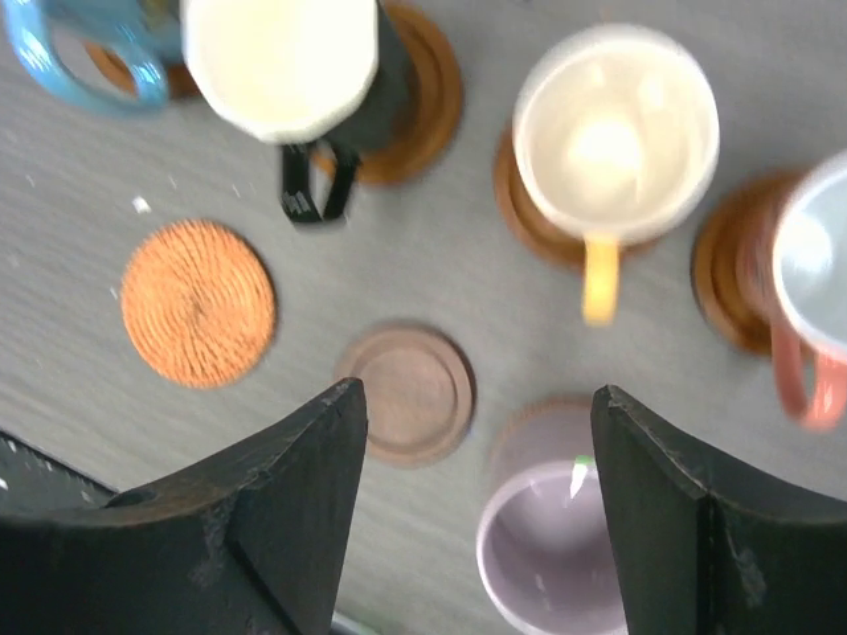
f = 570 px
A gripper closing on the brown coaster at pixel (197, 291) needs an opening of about 11 centimetres.
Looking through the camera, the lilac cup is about 35 centimetres away.
